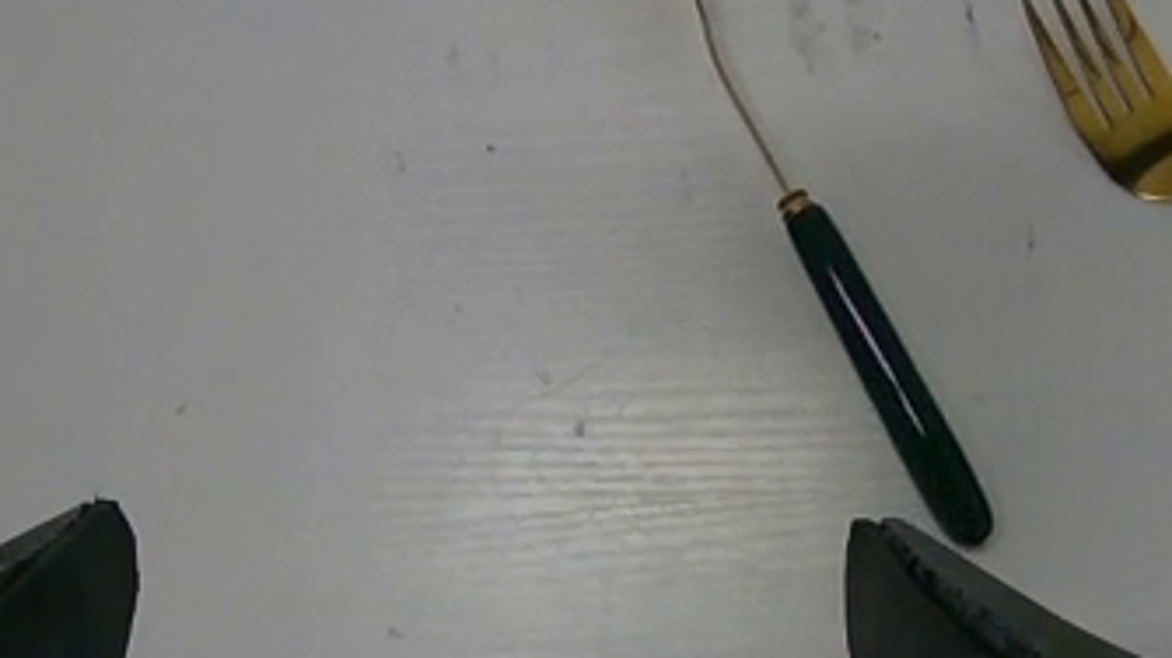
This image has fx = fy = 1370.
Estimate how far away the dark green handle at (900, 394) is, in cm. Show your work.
Real size ≈ 8.8 cm
Opposite edges: (795, 194), (979, 544)
Size in pixels = √((979 − 795)² + (544 − 194)²) = 395 px
Depth = focal length × real size ÷ size in pixels = 1370 × 8.8 ÷ 395 = 30.5 cm
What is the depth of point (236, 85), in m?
0.354
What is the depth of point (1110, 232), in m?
0.307
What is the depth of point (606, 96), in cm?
33.4
